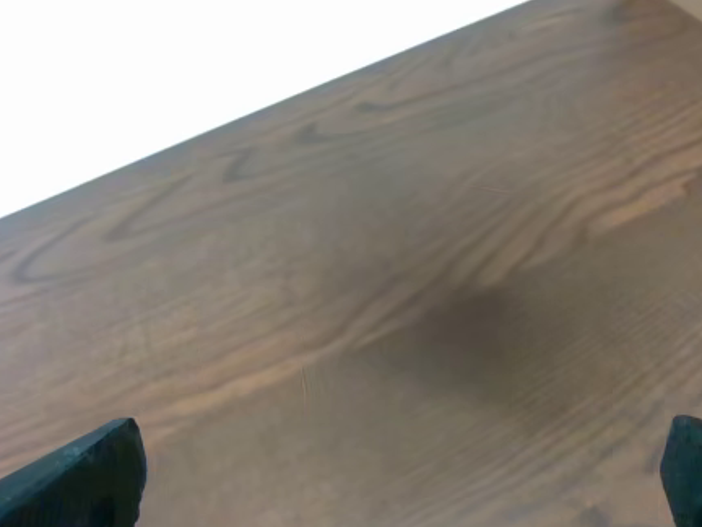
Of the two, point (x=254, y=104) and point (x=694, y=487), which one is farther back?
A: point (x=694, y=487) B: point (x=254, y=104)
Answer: B
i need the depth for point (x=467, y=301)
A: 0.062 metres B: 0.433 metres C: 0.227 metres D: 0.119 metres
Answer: B
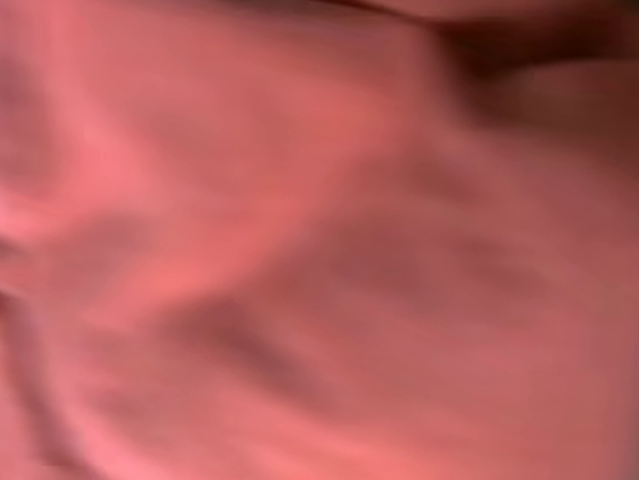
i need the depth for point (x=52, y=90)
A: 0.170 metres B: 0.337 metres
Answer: A
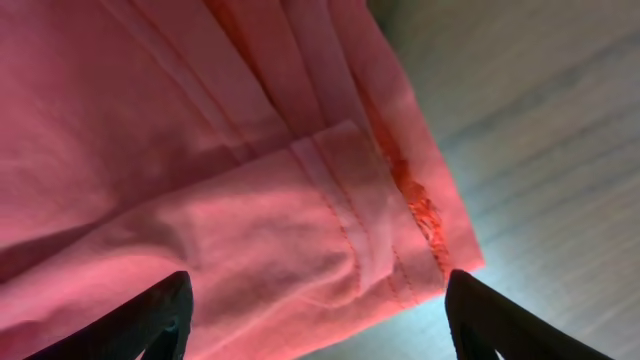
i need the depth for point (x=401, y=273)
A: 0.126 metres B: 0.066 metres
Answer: A
